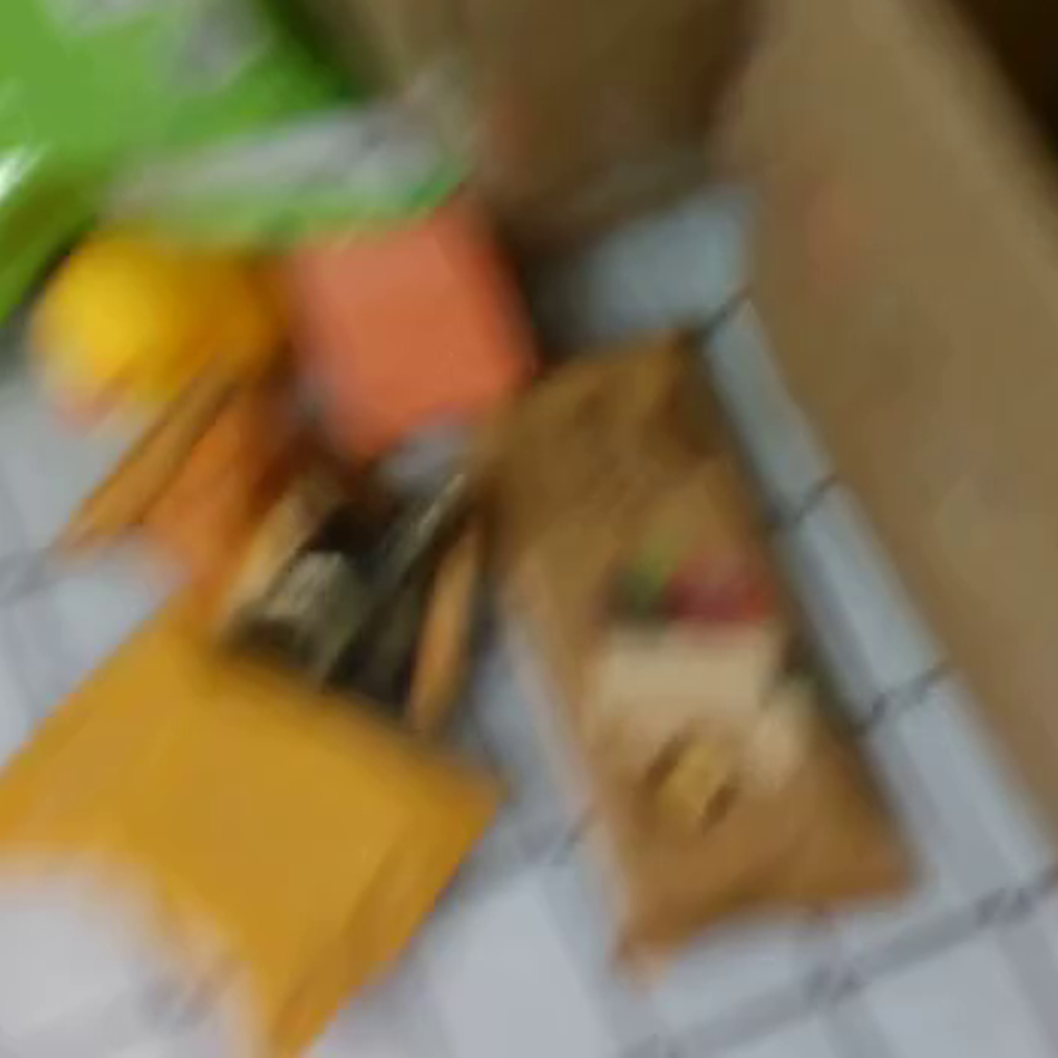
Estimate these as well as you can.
In a pixel editor, which arrow, left or right, would you hold to drag a marker placed on the packet seen at x=737, y=801 over to the yellow-orange snack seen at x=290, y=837?
Left.
To tow the packet seen at x=737, y=801 further from the centre of the photo, which side of it should the rope be tied to, left or right?
Right.
